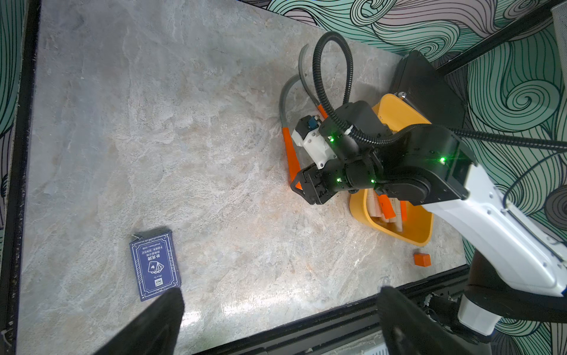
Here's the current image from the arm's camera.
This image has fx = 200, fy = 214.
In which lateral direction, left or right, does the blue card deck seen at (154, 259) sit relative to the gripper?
For the blue card deck seen at (154, 259), it's left.
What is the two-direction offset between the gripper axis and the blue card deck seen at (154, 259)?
The alignment correction needed for the blue card deck seen at (154, 259) in the tool frame is 209 millimetres to the left and 172 millimetres down.
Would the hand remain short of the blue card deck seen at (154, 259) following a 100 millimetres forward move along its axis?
Yes.
